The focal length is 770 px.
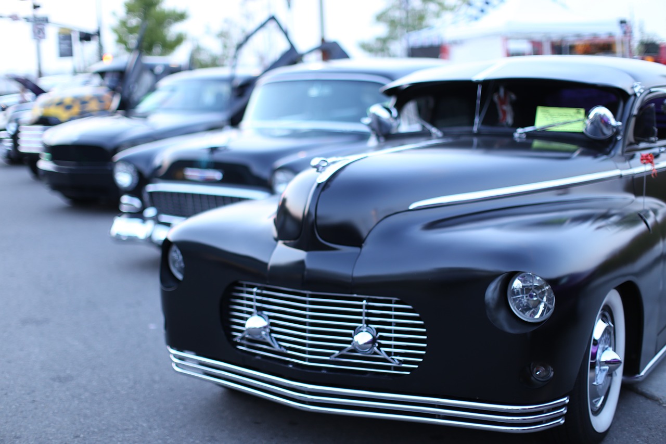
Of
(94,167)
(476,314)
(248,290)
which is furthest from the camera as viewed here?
(94,167)

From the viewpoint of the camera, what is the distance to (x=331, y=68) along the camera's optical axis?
22.8 ft

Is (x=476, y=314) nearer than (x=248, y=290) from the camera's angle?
Yes

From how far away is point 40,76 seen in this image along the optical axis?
106 feet

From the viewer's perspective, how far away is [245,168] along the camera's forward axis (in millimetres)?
6020

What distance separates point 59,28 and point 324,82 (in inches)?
1081

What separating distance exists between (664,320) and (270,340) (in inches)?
70.7

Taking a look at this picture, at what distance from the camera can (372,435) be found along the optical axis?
3275mm

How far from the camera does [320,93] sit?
6867mm

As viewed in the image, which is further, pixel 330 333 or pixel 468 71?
pixel 468 71

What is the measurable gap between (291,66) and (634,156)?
5.11m

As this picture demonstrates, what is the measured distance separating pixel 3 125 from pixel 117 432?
12033 mm

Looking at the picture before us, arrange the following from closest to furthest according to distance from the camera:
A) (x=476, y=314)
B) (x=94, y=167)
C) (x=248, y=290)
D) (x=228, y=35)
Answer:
(x=476, y=314) → (x=248, y=290) → (x=94, y=167) → (x=228, y=35)

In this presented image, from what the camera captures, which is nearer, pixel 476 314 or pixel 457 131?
pixel 476 314

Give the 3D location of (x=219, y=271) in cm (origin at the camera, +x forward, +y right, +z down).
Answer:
(324, -48, 21)

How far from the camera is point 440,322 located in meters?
2.75

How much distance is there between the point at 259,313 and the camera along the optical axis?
123 inches

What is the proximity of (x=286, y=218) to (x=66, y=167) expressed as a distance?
22.6 ft

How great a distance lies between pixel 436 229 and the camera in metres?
2.99

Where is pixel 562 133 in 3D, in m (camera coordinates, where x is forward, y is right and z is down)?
(3.91, 1.17, -0.45)

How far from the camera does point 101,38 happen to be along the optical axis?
3256 cm

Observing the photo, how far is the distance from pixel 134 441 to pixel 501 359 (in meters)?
1.62

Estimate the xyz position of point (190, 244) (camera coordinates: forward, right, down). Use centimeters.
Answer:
(339, -63, 10)
